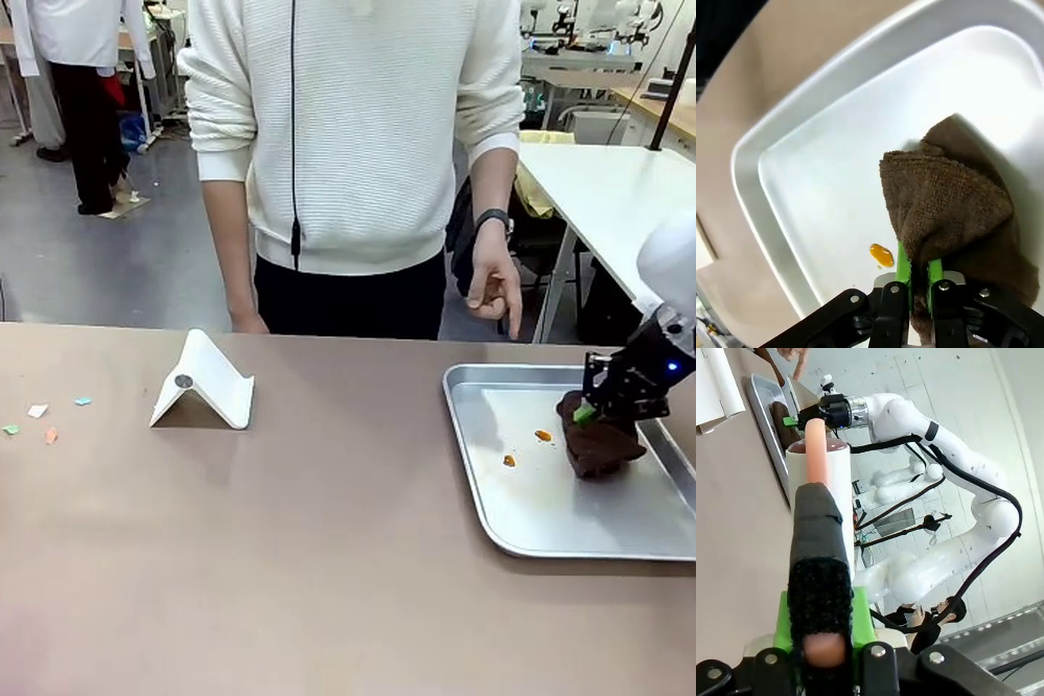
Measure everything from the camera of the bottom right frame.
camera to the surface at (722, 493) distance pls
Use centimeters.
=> 52.7 centimeters
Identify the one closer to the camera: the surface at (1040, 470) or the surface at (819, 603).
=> The surface at (819, 603)
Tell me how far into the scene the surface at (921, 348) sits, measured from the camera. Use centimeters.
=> 366.7 centimeters
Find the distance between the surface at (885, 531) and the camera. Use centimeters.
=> 331.0 centimeters
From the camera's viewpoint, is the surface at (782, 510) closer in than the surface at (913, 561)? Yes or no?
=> Yes
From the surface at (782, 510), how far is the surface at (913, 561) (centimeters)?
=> 48.3 centimeters
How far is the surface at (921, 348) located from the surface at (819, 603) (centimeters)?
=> 404.5 centimeters
